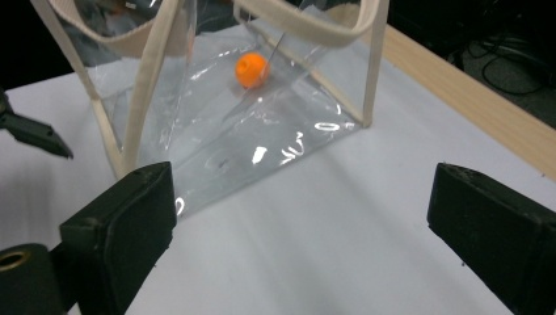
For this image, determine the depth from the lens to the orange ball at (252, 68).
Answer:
about 34 cm
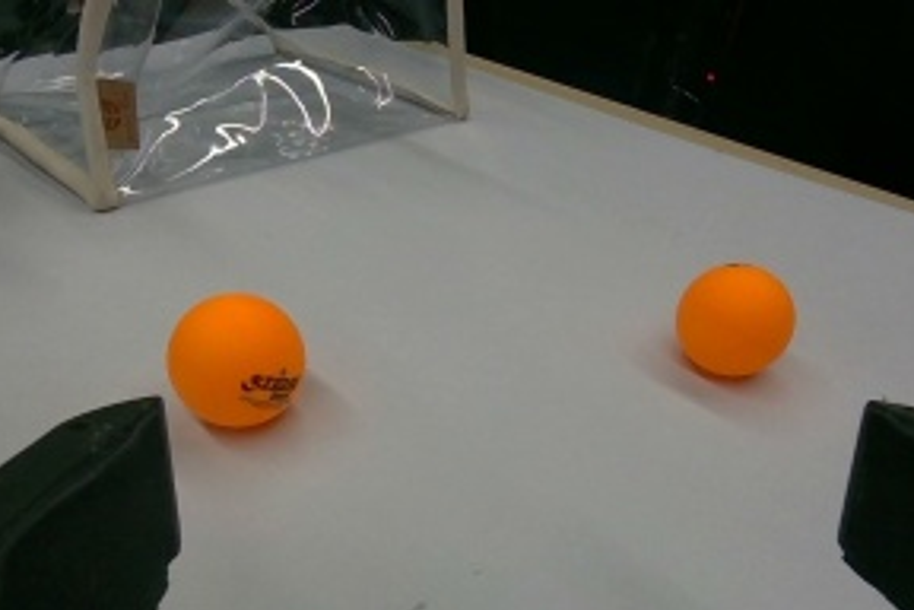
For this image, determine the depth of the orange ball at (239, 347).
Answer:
about 19 cm
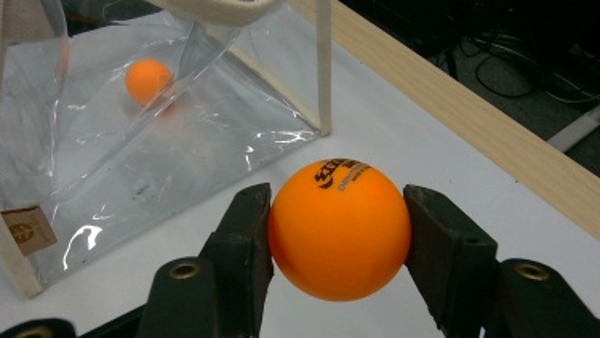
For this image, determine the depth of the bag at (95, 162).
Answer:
about 28 cm
